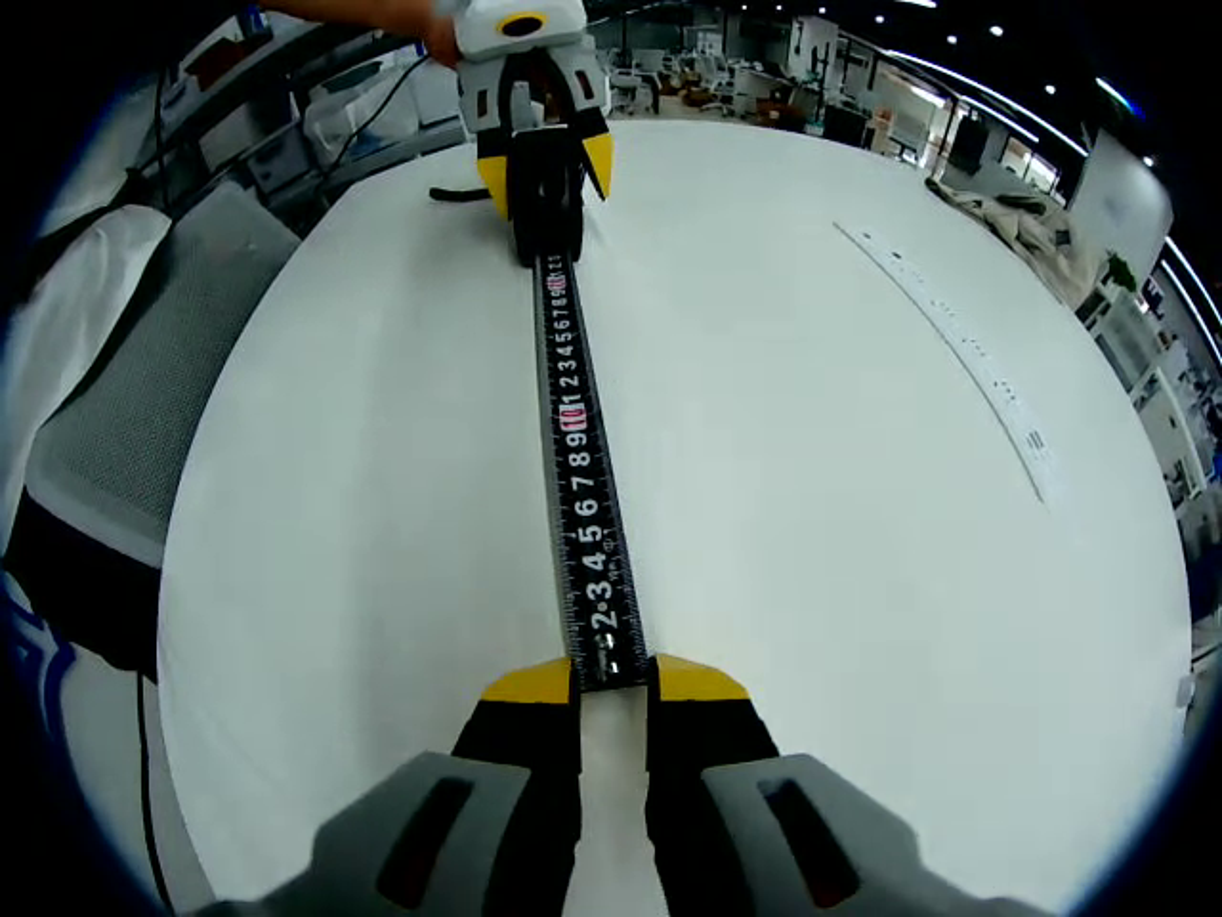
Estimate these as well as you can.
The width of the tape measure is 23 millimeters.
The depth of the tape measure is 121 millimeters.
